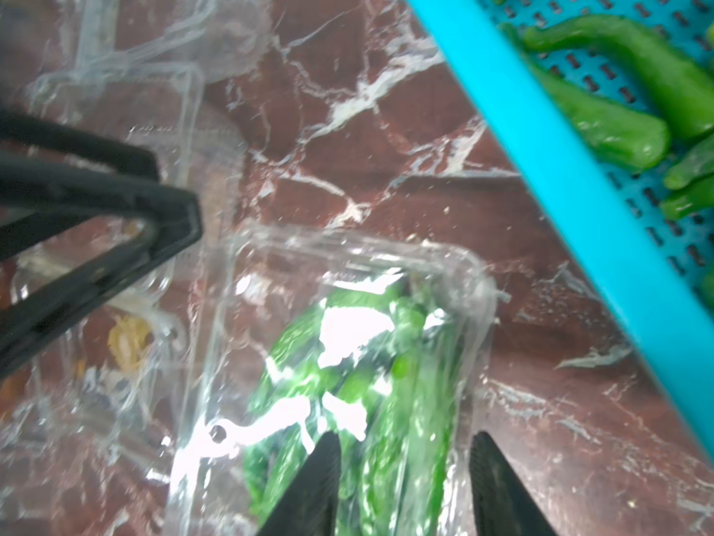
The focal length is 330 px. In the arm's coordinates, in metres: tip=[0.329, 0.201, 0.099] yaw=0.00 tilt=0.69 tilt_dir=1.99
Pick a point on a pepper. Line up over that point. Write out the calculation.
Pepper: pixel (696, 106)
Where the gripper would land: (455, 390)
Offset right in the picture ≈ 0.105 m
Offset up in the picture ≈ 0.114 m
Picture right, in the arm's axes = (cos(yaw), sin(yaw)) = (cos(0.00), sin(0.00)) = (1.000, 0.000)
Picture up, in the arm's axes = (-sin(yaw), cos(yaw)) = (0.000, 1.000)
Move = offset right · picture right + offset up · picture up = 0.105 · (1.000, 0.000) + 0.114 · (0.000, 1.000) = (0.105, 0.114) m
Target = tip + move = (0.329, 0.201) + (0.105, 0.114) = (0.434, 0.315) m
Length of the move = √(0.105² + 0.114²) = 0.155 m
Lined up before the move (within 0.02 m)? 0.155 ≥ 0.02, so no
